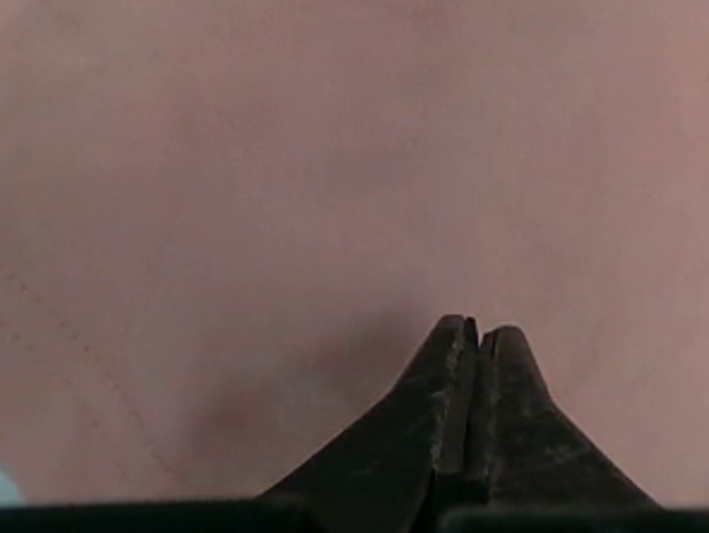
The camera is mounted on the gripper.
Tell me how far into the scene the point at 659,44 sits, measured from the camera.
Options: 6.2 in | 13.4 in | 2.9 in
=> 6.2 in
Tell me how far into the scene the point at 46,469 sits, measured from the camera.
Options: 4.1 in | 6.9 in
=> 6.9 in
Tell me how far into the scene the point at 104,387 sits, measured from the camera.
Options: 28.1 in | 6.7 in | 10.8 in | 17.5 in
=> 6.7 in
